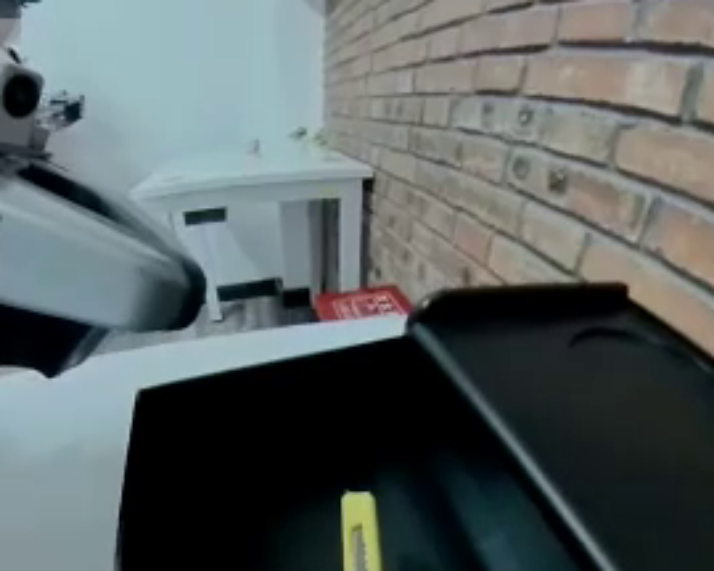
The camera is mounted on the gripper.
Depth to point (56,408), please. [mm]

233 millimetres

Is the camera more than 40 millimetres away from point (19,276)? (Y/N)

Y

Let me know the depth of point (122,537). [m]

0.084 metres

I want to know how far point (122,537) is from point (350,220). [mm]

1091 millimetres

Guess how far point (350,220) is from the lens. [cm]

114.7 centimetres

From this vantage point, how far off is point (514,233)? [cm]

52.2 centimetres

